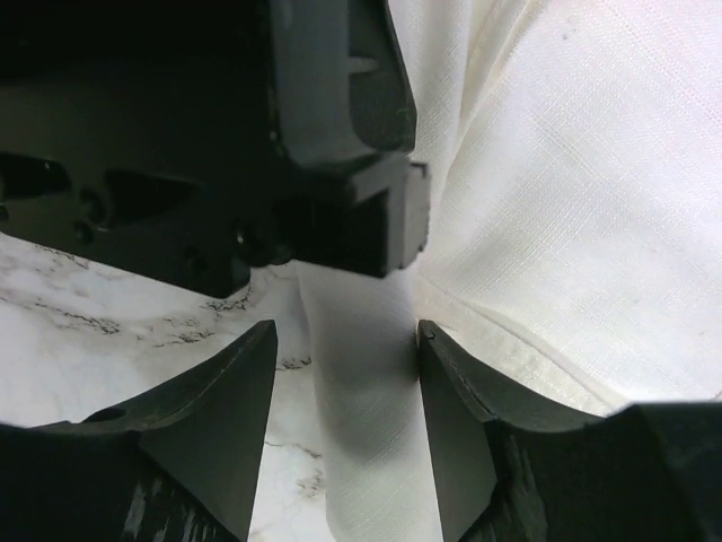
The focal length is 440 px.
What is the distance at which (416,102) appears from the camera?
140 mm

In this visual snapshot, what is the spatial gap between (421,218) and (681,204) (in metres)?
0.159

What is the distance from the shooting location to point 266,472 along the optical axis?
0.196 meters

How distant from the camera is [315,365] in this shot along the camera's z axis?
0.518 feet

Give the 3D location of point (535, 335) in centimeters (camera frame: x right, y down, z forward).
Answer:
(6.8, 2.5, 17.6)

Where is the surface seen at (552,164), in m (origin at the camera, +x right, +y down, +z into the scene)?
(0.065, -0.038, 0.153)

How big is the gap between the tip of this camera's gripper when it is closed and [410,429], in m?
0.044

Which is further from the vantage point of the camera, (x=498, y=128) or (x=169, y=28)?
(x=498, y=128)

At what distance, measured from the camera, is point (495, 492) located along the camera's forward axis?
61 mm

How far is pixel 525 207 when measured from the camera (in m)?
0.158

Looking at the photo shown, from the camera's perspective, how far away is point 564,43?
140 mm

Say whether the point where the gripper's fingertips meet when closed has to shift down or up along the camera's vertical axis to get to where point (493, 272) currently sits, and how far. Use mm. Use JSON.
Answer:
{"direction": "up", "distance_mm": 20}

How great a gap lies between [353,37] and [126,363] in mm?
150

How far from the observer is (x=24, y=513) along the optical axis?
4.4 centimetres

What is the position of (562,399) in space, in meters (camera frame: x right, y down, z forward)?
(0.084, 0.053, 0.187)

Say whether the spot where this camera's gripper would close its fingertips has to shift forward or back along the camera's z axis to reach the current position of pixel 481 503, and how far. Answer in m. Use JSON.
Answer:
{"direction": "back", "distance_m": 0.081}

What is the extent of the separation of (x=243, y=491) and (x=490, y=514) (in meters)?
0.064

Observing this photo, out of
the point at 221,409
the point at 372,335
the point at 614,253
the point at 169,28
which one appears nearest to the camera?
the point at 169,28

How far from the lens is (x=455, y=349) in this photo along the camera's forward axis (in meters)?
0.114

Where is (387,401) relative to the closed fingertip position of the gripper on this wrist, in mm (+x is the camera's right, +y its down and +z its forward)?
(14, 24, 3)

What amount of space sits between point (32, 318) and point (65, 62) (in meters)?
0.165

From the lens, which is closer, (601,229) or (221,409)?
(221,409)

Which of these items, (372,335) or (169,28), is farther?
(372,335)

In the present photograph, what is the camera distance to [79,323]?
0.168m

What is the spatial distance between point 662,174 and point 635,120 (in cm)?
2.3

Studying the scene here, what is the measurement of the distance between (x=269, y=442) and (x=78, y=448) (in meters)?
0.154

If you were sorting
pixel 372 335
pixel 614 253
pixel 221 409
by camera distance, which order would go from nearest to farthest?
pixel 221 409, pixel 372 335, pixel 614 253
